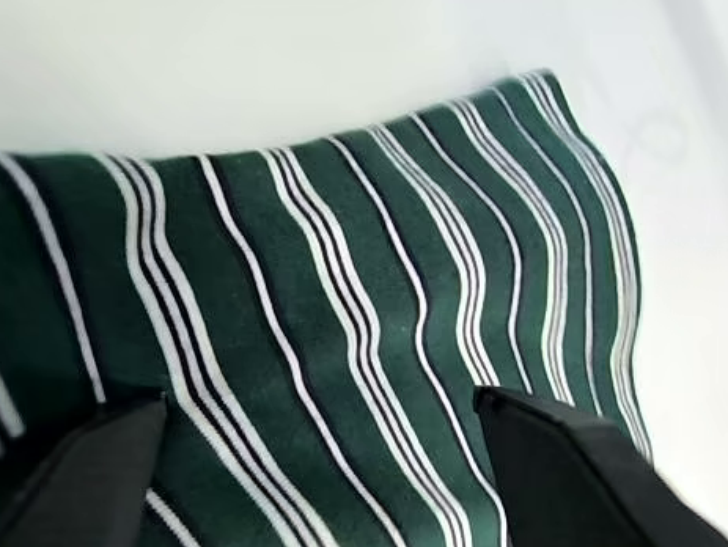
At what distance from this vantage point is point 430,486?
4.94 inches

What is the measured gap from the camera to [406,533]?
4.67 inches

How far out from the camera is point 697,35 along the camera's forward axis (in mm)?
317

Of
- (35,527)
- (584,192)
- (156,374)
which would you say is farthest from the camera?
(584,192)

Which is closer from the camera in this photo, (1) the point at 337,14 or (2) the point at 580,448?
(2) the point at 580,448

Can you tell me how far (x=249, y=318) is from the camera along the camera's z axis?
0.351ft

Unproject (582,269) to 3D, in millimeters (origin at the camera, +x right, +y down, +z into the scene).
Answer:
(86, -1, 195)

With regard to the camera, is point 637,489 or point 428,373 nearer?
point 637,489

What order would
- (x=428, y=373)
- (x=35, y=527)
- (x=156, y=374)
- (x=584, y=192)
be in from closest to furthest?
1. (x=35, y=527)
2. (x=156, y=374)
3. (x=428, y=373)
4. (x=584, y=192)

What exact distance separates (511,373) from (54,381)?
0.13 metres

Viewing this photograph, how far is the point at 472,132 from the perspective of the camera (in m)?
0.18

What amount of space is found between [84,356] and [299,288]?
49mm

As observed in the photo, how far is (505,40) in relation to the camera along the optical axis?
20.4cm

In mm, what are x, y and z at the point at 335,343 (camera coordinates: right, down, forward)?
(-7, 18, 118)

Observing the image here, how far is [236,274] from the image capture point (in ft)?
0.35

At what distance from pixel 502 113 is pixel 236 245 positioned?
0.403ft

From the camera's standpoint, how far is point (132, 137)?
109 millimetres

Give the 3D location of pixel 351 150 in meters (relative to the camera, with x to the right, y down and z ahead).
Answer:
(-0.004, -0.034, 0.141)

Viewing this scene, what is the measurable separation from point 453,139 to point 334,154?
0.05 m

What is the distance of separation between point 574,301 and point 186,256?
148 mm

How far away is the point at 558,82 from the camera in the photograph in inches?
8.64

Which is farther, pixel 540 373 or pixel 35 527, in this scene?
pixel 540 373
